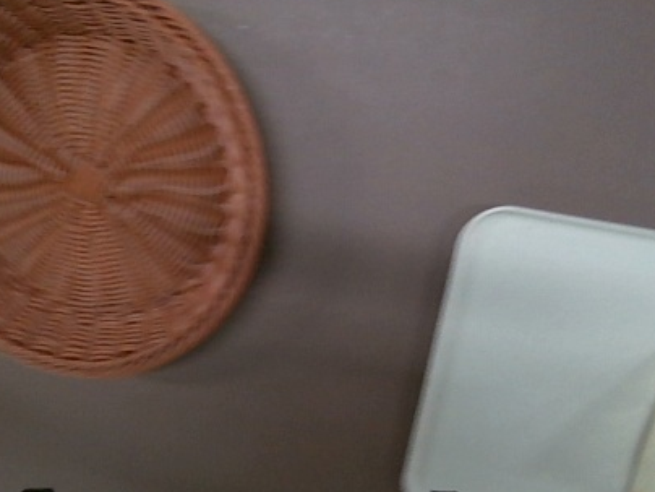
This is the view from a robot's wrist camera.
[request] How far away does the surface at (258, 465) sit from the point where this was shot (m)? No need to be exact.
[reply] 0.54 m
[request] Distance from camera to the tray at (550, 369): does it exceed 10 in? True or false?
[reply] true
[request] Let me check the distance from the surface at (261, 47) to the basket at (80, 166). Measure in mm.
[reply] 168 mm
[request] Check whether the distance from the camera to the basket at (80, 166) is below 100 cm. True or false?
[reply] true
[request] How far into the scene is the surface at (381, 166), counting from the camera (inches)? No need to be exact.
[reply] 19 in
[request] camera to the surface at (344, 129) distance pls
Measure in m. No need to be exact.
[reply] 0.48 m
